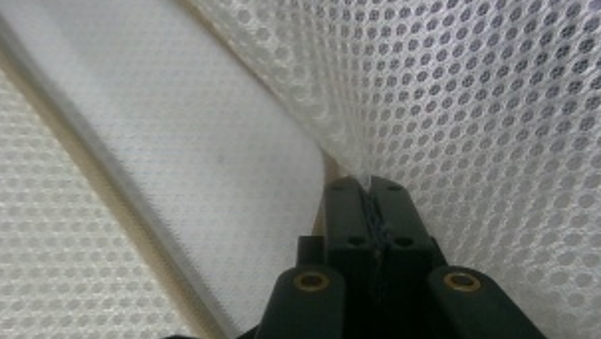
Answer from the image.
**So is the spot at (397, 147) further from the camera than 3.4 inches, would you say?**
yes

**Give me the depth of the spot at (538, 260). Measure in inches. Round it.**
~4 inches

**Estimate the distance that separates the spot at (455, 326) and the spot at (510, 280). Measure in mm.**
~54 millimetres

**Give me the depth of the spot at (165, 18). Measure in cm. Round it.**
~17 centimetres

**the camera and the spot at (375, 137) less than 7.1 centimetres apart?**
no

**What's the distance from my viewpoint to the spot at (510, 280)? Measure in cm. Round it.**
~10 centimetres

